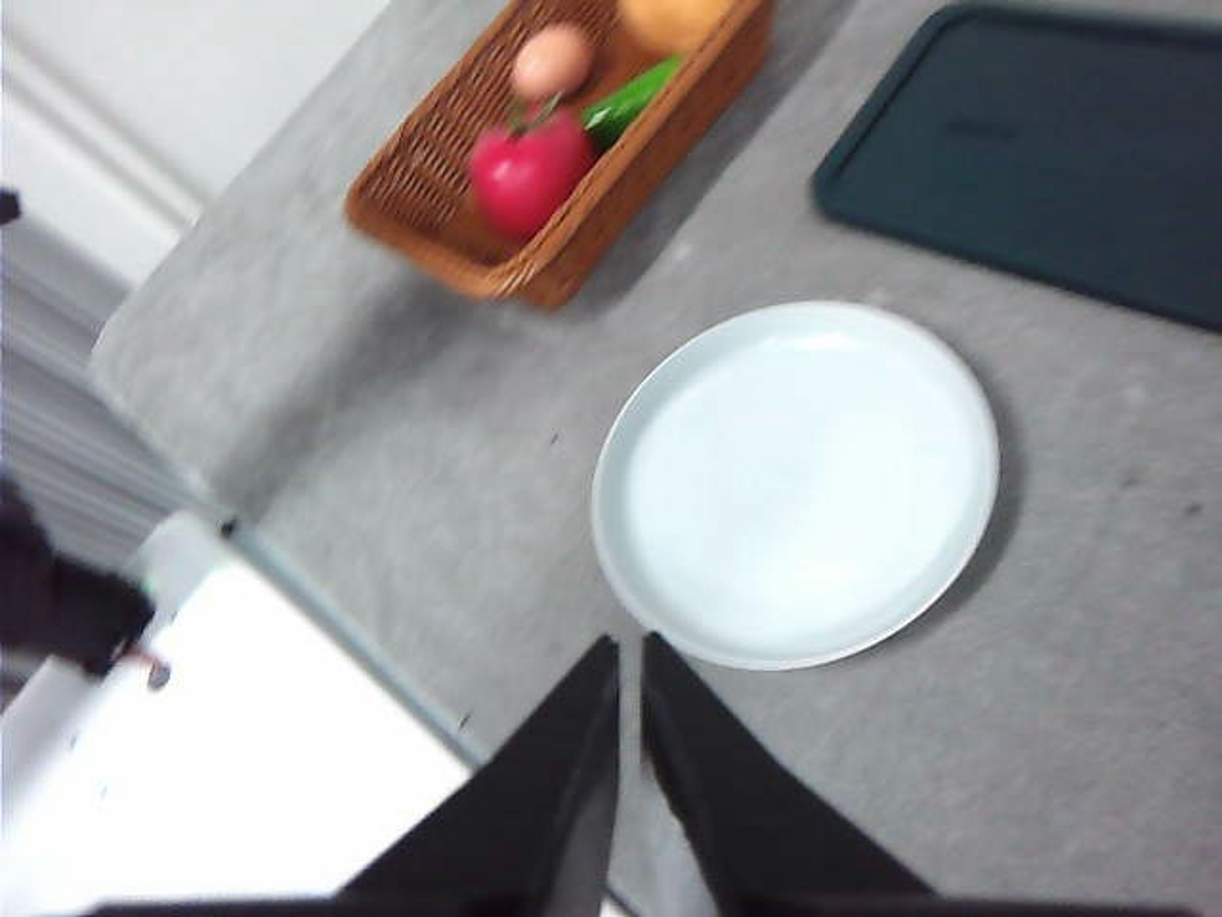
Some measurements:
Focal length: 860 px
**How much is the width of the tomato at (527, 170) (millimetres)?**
78 millimetres.

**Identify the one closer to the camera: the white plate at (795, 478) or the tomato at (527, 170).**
The white plate.

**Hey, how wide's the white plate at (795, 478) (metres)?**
0.184 metres.

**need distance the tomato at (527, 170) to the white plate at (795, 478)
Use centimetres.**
23.2 centimetres.

